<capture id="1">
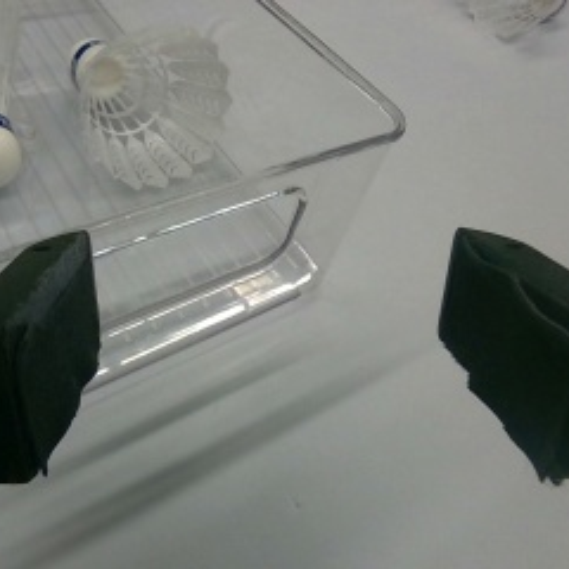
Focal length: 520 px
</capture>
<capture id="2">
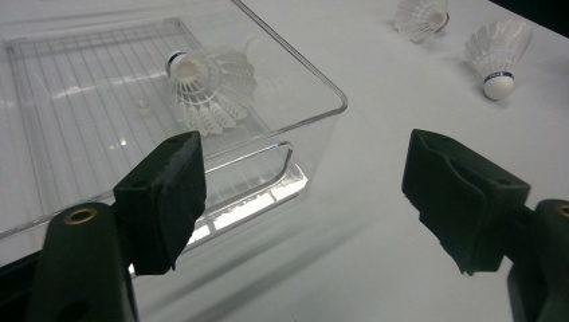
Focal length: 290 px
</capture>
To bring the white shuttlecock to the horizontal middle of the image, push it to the left.
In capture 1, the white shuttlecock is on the left.
